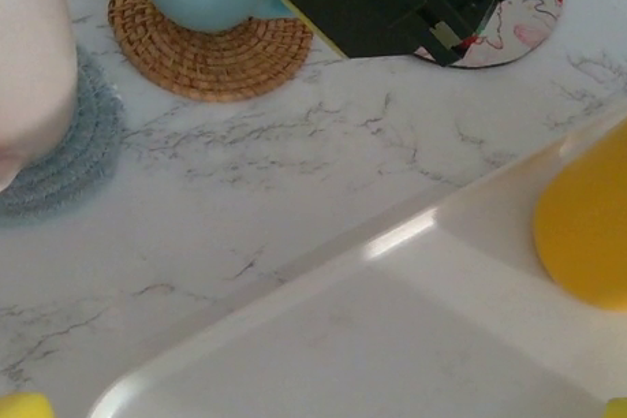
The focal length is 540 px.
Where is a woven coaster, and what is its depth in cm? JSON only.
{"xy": [238, 63], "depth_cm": 28.0}
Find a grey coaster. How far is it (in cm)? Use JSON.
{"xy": [66, 178], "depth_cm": 24.2}
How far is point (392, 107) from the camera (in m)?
0.29
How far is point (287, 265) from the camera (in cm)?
25.2
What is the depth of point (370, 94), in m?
0.29
